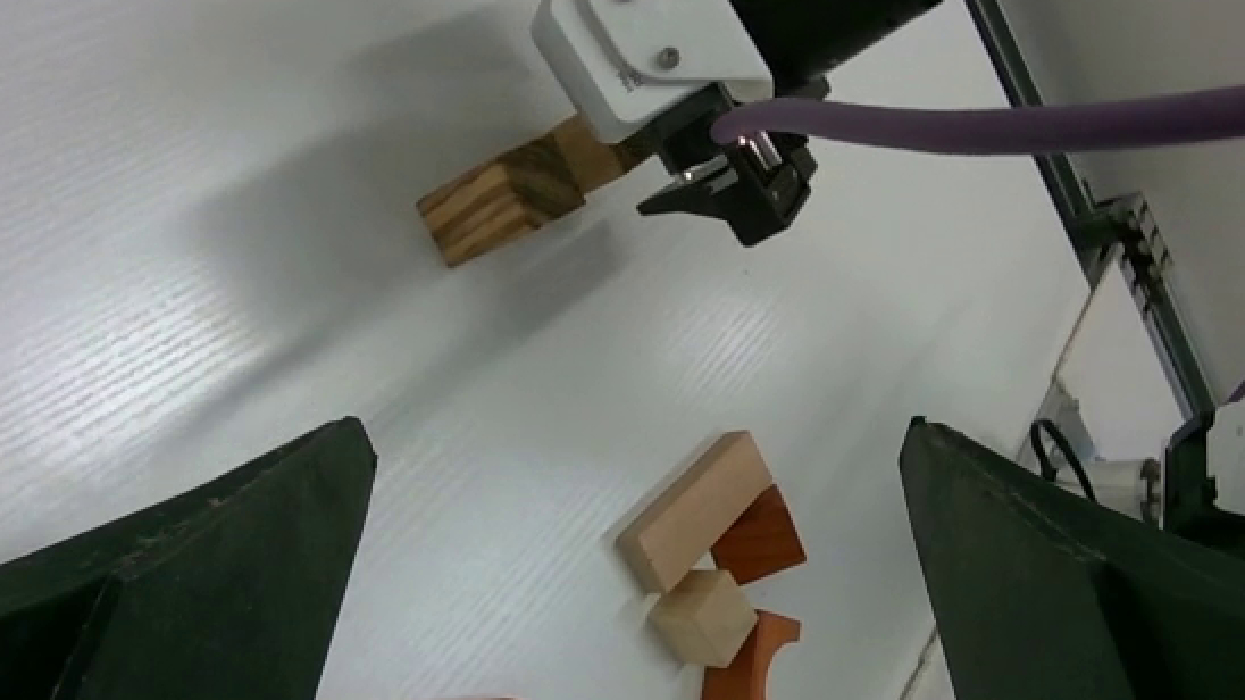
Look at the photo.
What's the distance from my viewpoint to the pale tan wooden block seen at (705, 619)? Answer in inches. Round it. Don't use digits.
fifteen inches
